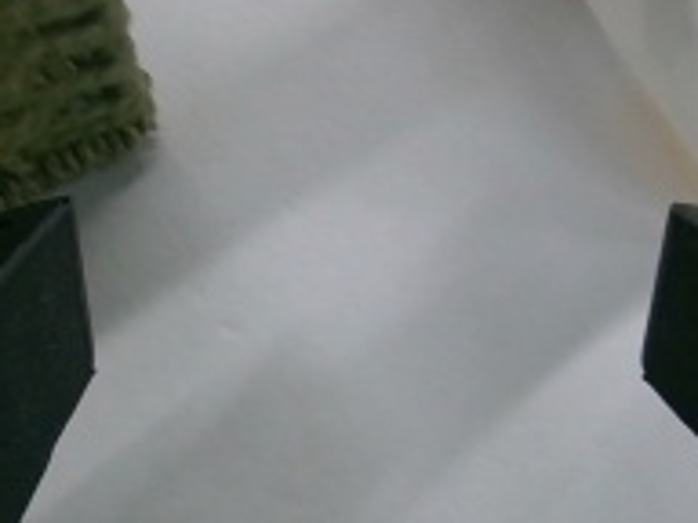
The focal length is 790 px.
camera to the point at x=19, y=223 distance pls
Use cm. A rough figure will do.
approx. 9 cm
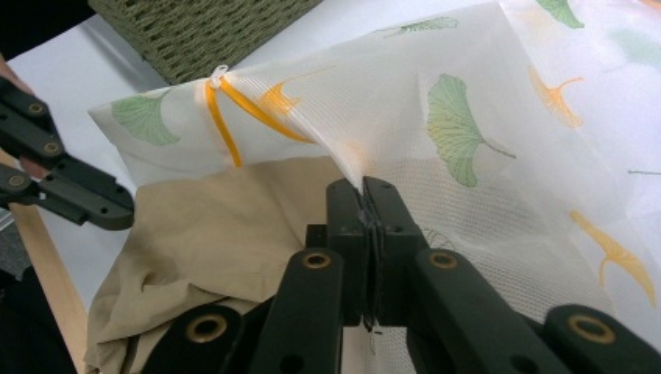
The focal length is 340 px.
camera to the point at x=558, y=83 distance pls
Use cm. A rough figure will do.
approx. 28 cm
